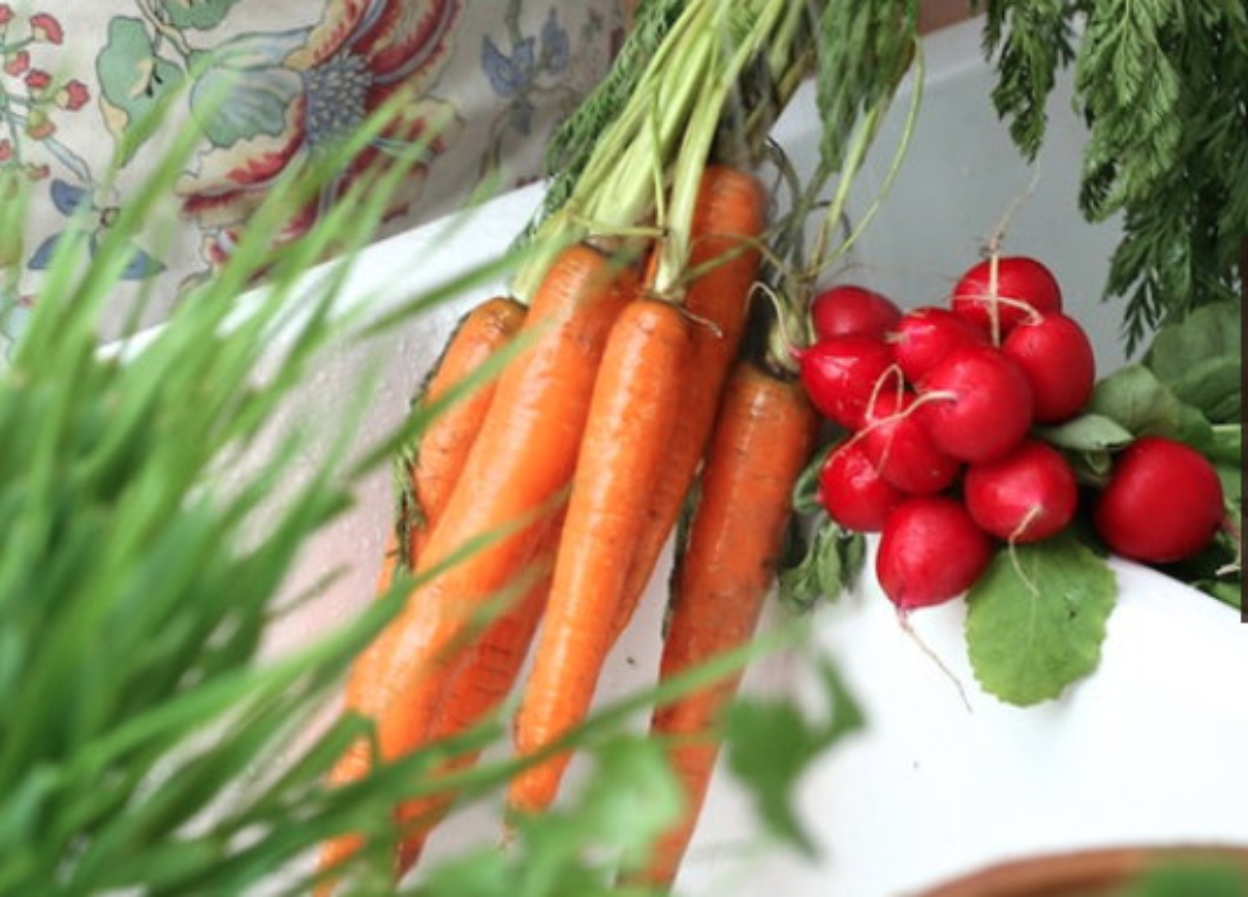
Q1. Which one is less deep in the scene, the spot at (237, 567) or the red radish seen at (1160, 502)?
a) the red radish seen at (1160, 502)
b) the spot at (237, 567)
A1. b

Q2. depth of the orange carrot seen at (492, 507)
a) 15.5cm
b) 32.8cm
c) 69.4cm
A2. c

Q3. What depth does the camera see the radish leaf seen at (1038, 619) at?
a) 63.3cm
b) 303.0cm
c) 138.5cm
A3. a

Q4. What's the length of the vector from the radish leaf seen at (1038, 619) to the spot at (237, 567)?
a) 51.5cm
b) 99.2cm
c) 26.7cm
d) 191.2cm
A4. c

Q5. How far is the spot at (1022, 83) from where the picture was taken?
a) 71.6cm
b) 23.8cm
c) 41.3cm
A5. a

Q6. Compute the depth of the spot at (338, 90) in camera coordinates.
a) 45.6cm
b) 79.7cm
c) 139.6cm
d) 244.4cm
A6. b

